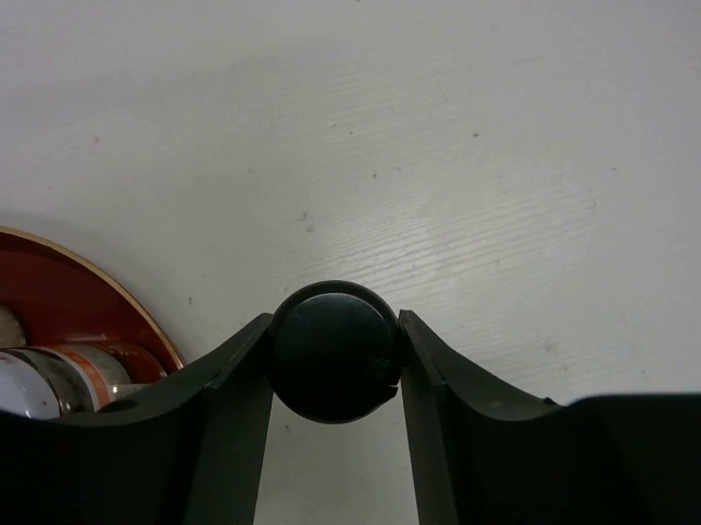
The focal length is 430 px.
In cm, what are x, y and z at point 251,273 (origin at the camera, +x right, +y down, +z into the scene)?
(-5.5, 0.4, 23.4)

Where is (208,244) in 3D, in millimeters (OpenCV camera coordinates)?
(-79, -12, 237)

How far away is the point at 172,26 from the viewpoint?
0.26m

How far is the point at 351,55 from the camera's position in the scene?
25.0 centimetres

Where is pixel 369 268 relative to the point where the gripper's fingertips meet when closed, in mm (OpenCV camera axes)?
(14, -18, 83)

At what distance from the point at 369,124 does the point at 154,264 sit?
0.14m

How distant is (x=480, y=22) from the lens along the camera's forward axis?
0.818 feet

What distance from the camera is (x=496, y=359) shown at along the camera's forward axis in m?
0.22

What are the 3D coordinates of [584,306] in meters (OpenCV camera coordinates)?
(0.122, 0.021, 0.226)

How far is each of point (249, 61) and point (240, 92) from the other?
2.0 centimetres

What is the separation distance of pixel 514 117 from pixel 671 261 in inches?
4.51

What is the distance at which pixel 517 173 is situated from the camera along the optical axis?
0.24 meters

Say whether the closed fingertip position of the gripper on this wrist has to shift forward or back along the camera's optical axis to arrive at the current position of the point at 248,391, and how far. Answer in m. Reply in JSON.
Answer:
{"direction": "back", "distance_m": 0.045}

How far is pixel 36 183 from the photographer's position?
0.25 m

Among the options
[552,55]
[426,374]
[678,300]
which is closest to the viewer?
[426,374]

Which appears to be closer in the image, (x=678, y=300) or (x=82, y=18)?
(x=678, y=300)

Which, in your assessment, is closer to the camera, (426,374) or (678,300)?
(426,374)

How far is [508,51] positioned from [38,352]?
27.2 cm

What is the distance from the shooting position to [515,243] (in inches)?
9.11

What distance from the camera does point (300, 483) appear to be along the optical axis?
0.22m

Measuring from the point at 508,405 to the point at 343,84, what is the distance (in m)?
0.22

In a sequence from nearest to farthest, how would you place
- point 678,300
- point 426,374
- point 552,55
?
point 426,374 < point 678,300 < point 552,55

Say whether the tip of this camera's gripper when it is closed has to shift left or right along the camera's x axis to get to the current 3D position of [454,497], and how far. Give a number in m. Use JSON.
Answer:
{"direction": "right", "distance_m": 0.021}

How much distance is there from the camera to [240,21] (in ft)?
0.84

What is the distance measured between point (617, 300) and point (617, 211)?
0.05 metres

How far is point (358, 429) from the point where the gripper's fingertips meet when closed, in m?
0.10
